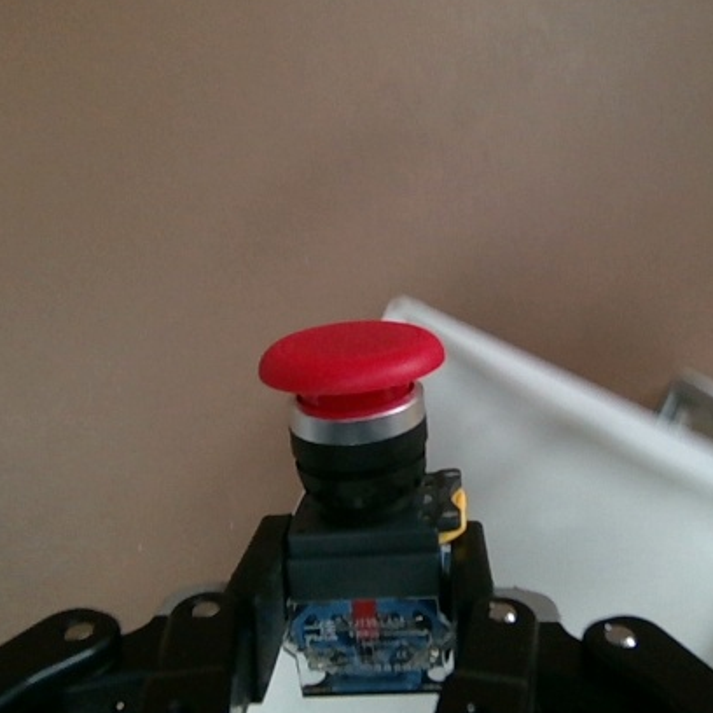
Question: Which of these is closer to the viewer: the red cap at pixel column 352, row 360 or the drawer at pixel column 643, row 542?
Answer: red cap

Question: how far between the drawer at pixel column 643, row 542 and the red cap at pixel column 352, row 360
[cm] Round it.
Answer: 20

